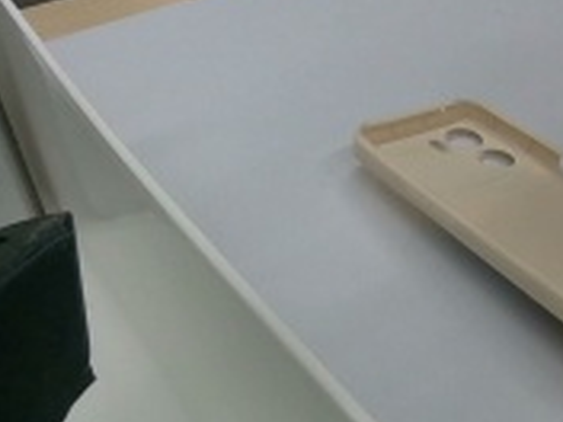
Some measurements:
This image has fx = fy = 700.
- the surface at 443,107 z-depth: 33.8 cm
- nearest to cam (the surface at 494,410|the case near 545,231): The surface at 494,410
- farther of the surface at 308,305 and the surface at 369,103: The surface at 369,103
